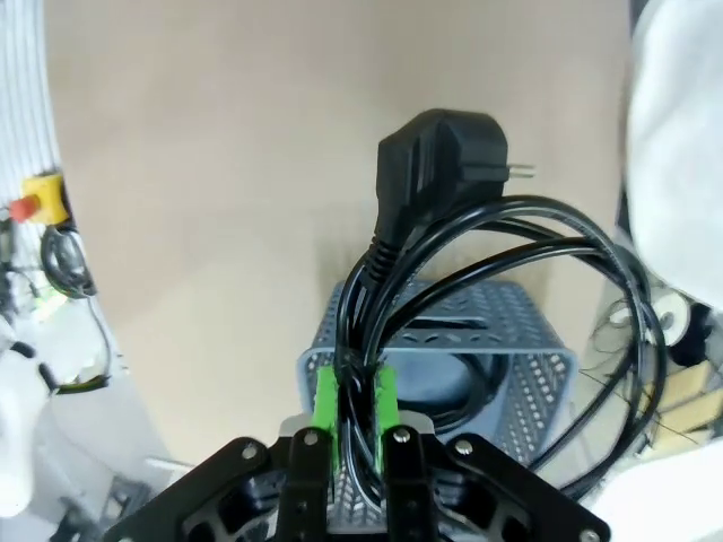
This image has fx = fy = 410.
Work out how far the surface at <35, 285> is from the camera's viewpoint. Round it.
Roughly 59 centimeters from the viewpoint.
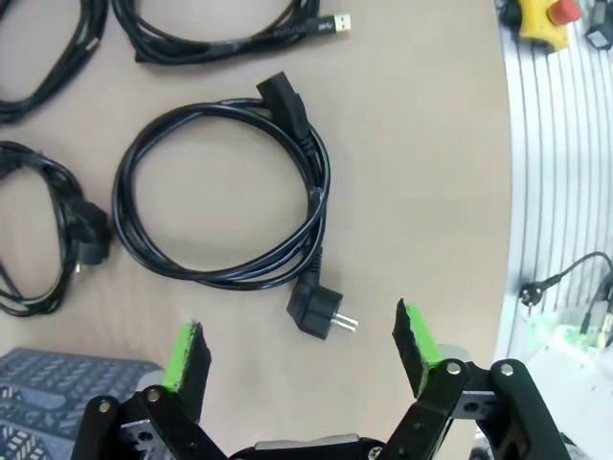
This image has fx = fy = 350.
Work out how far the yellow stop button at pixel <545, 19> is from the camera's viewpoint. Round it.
Roughly 33 centimeters from the viewpoint.
